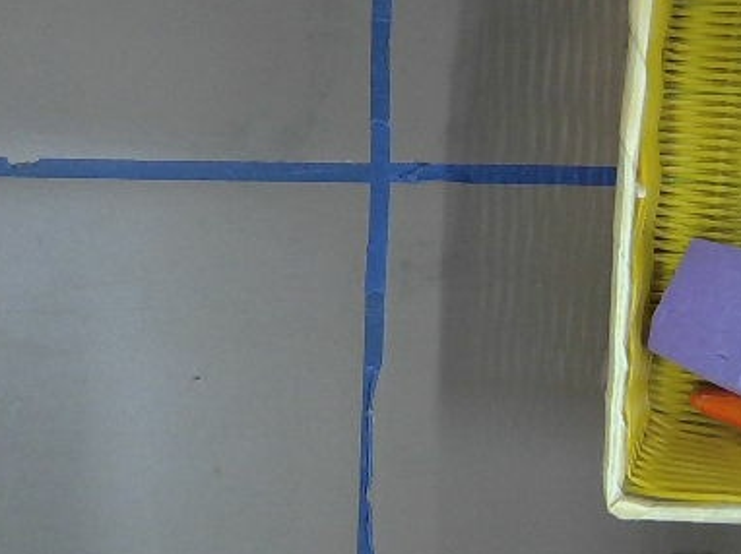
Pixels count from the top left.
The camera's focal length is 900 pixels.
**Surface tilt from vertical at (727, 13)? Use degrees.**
Around 89 deg

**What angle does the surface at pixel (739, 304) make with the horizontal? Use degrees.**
Around 65 deg

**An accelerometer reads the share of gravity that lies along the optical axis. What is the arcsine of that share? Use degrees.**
Around 80 deg

